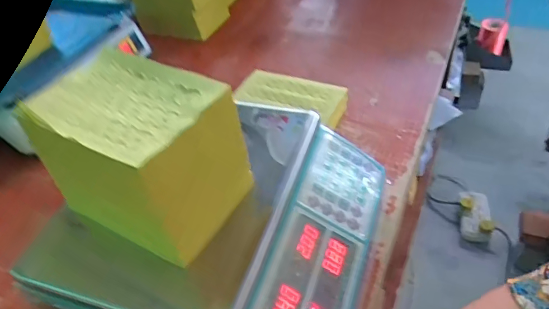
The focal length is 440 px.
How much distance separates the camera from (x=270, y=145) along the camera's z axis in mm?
501

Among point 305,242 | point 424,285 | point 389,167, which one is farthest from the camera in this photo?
point 424,285

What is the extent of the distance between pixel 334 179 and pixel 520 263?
1190mm

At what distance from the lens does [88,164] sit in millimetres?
359

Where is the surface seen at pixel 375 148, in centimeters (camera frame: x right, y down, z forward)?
(14.3, -0.8, 62.0)

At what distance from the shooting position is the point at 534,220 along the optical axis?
4.292 feet

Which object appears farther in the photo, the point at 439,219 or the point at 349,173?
the point at 439,219

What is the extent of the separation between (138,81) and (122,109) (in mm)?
42

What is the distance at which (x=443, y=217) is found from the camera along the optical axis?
1.59 m

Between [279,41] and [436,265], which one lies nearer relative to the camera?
[279,41]

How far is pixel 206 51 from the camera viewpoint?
2.847 ft

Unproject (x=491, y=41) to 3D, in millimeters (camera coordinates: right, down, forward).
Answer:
(1091, -569, 2203)

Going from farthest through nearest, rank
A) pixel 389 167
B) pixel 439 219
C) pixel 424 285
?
pixel 439 219 → pixel 424 285 → pixel 389 167

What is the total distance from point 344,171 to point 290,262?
0.476ft

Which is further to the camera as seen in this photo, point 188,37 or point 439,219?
point 439,219

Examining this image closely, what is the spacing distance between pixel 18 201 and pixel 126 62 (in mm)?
307

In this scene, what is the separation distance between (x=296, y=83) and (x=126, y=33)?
1.140ft

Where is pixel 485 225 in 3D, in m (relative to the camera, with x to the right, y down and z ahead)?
(0.730, 0.245, 1.517)

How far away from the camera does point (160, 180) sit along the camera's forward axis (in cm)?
34.8

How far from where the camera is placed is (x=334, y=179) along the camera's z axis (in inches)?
19.99

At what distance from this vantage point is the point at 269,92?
2.185 ft

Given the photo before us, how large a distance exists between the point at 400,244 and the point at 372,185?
0.64 m

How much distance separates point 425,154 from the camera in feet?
4.21
